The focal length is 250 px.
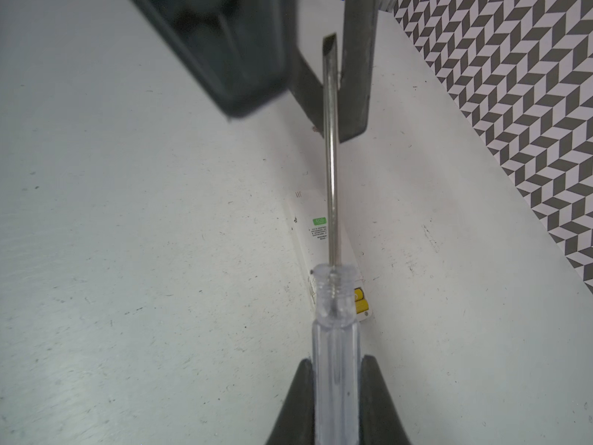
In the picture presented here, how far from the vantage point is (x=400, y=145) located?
15.47 inches

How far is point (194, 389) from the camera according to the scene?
0.596 feet

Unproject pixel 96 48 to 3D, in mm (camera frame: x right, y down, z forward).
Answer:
(-213, -175, 308)

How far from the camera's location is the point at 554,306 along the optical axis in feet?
1.058

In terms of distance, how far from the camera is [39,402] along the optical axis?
0.165 m

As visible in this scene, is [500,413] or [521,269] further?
[521,269]

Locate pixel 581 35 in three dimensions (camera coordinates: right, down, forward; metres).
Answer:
(0.437, -0.274, 0.338)

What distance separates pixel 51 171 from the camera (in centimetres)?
23.2

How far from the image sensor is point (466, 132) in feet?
1.617

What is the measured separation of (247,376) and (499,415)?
260 mm

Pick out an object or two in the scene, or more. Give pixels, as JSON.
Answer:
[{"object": "screwdriver", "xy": [331, 173]}]

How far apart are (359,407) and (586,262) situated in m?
0.562

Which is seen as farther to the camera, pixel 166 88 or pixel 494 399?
pixel 166 88

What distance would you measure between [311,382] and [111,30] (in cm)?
41.7

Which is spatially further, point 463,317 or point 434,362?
point 463,317

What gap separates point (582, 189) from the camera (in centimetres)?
35.7

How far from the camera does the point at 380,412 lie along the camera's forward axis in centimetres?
6.0

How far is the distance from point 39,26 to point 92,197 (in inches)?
8.08
